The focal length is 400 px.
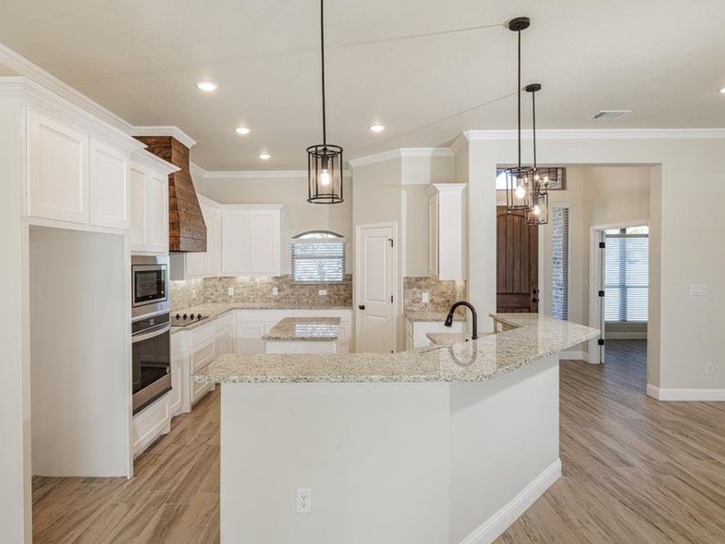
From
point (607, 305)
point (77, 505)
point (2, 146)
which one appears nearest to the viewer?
point (2, 146)

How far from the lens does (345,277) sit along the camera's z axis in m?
6.38

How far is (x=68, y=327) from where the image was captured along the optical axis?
2812 mm

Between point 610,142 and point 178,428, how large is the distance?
548 cm

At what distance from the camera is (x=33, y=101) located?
1977mm

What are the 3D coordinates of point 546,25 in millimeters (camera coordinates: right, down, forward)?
(1131, -1524, 2503)

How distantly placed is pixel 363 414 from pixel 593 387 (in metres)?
4.34

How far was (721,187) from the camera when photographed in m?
4.61

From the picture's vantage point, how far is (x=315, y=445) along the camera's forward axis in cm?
189

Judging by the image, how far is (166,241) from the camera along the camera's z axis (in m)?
3.63

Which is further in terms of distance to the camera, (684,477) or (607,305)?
(607,305)

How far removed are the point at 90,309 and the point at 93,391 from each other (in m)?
0.61

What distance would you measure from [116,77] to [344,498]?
11.0ft

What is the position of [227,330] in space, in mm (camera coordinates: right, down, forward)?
(-1838, 800, 5343)

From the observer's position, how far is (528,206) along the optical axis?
2833 mm

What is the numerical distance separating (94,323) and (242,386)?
170 cm

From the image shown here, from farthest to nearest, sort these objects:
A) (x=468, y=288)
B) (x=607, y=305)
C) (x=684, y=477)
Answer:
1. (x=607, y=305)
2. (x=468, y=288)
3. (x=684, y=477)

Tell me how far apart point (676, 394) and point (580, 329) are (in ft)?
9.22

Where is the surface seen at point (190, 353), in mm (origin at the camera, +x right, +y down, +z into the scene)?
(-1821, 866, 4140)

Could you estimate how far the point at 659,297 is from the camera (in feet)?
15.1

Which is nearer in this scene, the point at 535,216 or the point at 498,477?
the point at 498,477

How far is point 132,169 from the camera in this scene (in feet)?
10.1

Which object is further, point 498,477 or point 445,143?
point 445,143
